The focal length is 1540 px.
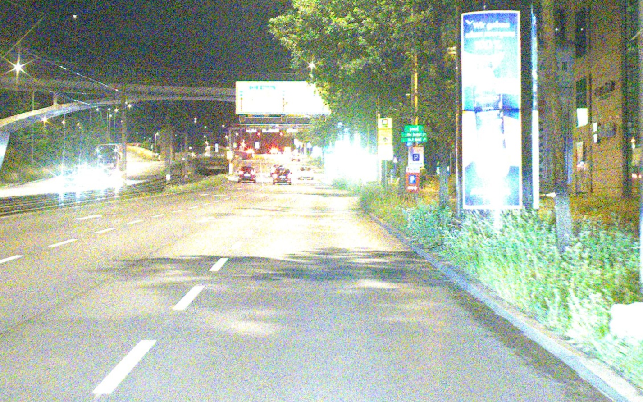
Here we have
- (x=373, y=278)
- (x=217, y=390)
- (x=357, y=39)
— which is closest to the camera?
(x=217, y=390)

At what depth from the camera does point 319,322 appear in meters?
14.8

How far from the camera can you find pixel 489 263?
20985 mm

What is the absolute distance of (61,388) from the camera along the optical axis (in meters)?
10.2

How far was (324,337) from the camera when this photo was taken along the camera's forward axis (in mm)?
13540

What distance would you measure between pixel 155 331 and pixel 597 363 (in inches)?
172

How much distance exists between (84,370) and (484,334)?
4333 millimetres

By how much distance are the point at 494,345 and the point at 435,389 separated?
9.03 feet

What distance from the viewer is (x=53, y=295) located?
17.1 meters

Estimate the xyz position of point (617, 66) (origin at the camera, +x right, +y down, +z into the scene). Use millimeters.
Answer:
(13484, -6060, 70048)

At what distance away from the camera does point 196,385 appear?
10330 mm

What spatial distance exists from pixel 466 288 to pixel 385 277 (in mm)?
2067

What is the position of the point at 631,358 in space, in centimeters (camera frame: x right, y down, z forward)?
(218, 110, 1084)

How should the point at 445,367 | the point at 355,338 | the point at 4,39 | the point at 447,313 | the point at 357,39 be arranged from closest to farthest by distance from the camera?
the point at 445,367 → the point at 355,338 → the point at 447,313 → the point at 357,39 → the point at 4,39

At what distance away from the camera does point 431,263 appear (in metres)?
23.9

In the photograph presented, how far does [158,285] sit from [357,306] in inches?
130

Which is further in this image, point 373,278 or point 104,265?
point 104,265

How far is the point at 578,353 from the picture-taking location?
11808mm

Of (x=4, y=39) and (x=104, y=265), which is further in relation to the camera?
(x=4, y=39)

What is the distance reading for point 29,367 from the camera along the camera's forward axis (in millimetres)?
11160

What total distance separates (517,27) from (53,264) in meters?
9.51

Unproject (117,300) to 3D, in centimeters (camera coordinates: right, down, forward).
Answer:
(-222, 107, 1686)

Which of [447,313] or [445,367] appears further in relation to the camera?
[447,313]
